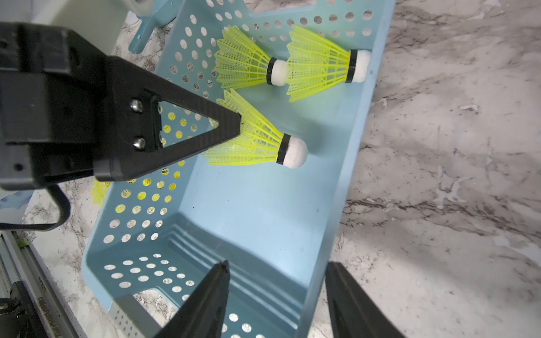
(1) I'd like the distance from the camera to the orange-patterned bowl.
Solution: Not in view
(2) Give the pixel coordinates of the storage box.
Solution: (x=257, y=222)
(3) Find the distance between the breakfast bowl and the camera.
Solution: No breakfast bowl visible
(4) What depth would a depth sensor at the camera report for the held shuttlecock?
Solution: Approximately 15.2 centimetres
